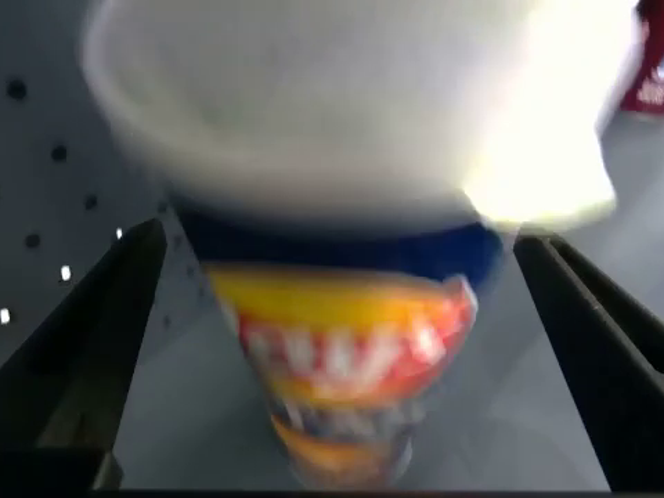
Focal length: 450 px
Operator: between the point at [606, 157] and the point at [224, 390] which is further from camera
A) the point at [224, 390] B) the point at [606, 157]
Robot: B)
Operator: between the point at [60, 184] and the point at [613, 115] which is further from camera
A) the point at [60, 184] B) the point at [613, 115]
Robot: B)
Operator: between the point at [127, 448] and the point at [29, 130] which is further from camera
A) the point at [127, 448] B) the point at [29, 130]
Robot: A)
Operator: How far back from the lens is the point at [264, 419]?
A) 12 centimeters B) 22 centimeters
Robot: B)
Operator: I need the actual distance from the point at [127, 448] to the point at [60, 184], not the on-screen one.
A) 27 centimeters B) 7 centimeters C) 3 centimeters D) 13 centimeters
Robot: D)
